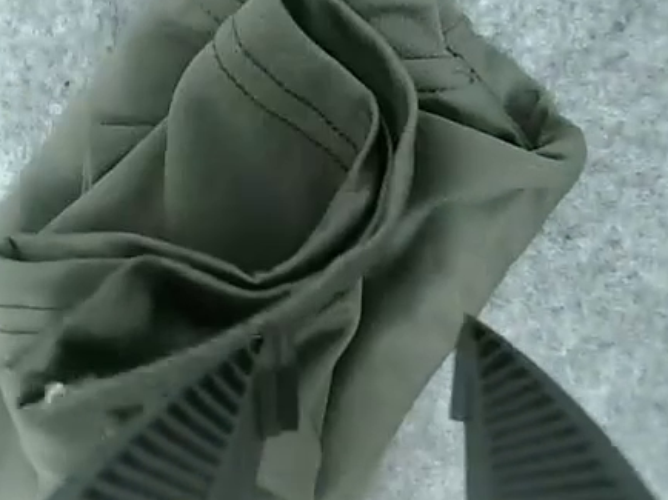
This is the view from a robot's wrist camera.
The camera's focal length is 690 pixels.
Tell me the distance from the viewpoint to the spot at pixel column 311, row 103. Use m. Along the camera's viewing axis, the spot at pixel column 311, row 103 is 0.145 meters out.
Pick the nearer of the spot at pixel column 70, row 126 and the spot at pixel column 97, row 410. Between the spot at pixel column 70, row 126 and the spot at pixel column 97, row 410, the lens is nearest to the spot at pixel column 97, row 410.
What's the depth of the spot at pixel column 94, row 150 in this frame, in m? From the lens, the spot at pixel column 94, row 150 is about 0.168 meters away.
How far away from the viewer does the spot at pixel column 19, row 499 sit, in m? The camera is separated from the spot at pixel column 19, row 499 by 0.158 meters.
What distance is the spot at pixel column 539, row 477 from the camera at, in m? The z-distance from the camera to the spot at pixel column 539, row 477 is 0.089 meters.
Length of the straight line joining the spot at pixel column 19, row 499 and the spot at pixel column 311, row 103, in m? The distance from the spot at pixel column 19, row 499 to the spot at pixel column 311, row 103 is 0.109 meters.
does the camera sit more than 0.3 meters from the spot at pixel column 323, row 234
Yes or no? no
